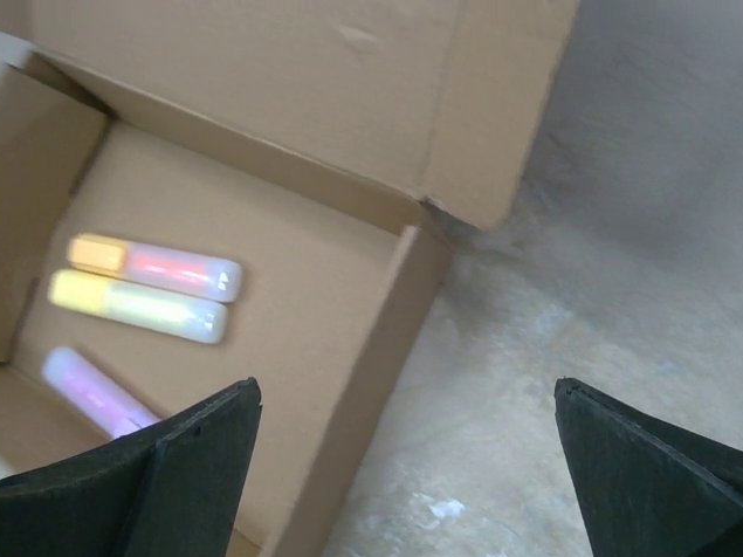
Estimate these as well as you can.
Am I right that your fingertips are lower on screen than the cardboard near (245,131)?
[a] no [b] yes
b
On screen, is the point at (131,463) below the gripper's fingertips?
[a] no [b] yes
b
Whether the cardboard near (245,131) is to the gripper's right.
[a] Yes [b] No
b
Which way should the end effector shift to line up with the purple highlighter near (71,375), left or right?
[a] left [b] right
a
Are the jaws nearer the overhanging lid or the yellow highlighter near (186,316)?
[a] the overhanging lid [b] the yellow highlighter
a
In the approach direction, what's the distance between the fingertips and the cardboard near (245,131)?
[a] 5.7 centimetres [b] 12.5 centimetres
b
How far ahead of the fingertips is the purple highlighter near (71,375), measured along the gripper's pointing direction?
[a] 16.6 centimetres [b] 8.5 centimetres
b
